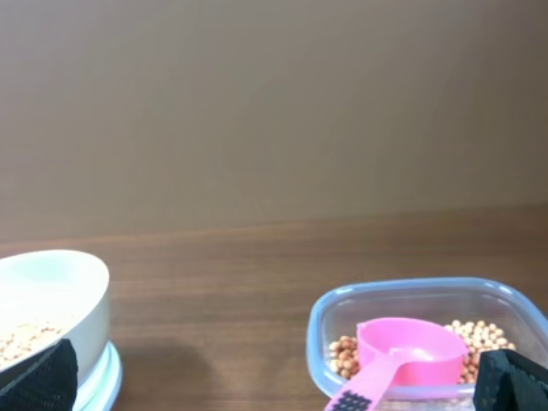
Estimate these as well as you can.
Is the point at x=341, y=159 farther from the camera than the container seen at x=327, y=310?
Yep.

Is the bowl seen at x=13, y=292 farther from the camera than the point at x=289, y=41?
Nope.

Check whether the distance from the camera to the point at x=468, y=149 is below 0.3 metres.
Nope.

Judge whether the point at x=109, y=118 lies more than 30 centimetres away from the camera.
Yep.

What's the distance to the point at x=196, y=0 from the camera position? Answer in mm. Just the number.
530

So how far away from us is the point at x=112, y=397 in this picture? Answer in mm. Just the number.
333

